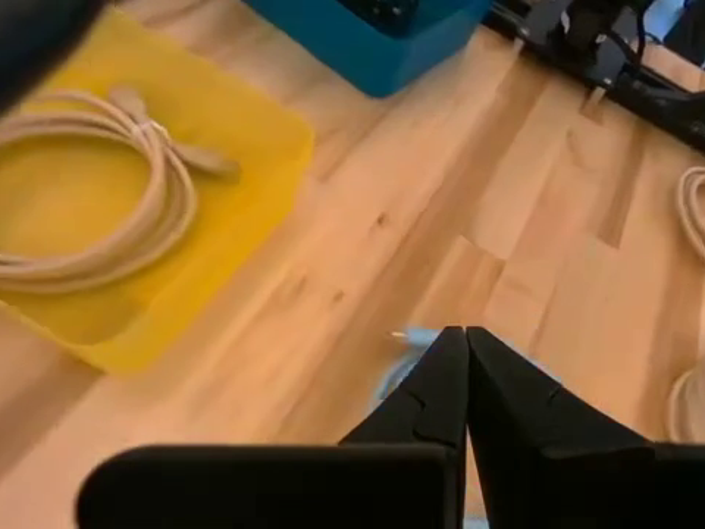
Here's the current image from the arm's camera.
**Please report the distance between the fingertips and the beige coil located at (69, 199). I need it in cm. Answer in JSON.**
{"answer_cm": 31.4}

